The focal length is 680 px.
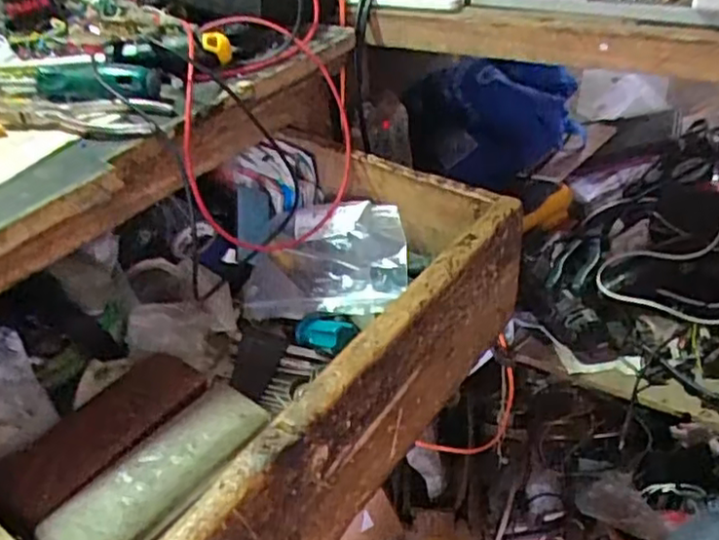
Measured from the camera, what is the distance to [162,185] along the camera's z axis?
1.715 ft

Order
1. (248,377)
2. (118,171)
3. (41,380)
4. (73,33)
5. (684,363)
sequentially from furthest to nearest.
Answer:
(684,363)
(73,33)
(248,377)
(41,380)
(118,171)

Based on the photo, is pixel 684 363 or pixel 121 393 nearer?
pixel 121 393

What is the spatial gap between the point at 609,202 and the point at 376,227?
0.48m

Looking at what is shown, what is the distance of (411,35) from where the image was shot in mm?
610

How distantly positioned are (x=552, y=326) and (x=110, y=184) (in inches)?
20.63

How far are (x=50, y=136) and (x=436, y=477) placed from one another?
65.9cm

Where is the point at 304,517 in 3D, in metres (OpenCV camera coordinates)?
(-0.032, 0.144, 0.398)

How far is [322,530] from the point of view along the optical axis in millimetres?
425

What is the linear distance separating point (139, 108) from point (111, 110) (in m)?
0.03

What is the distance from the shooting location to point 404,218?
58.7 centimetres

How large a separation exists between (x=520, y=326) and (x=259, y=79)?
0.44 m

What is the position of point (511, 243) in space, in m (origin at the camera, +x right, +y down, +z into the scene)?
(0.118, -0.021, 0.520)

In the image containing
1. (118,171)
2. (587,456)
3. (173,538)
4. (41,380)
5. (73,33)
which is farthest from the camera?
(587,456)

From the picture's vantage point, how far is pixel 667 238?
2.549ft

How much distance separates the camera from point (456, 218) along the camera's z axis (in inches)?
21.74

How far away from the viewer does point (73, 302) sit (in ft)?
1.70

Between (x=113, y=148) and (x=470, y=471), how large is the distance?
2.368ft

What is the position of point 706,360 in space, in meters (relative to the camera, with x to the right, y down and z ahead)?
(0.380, 0.099, 0.724)

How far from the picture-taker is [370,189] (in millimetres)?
594

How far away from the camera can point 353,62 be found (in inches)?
24.59

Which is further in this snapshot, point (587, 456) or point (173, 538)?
point (587, 456)

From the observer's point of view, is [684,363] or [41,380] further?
[684,363]
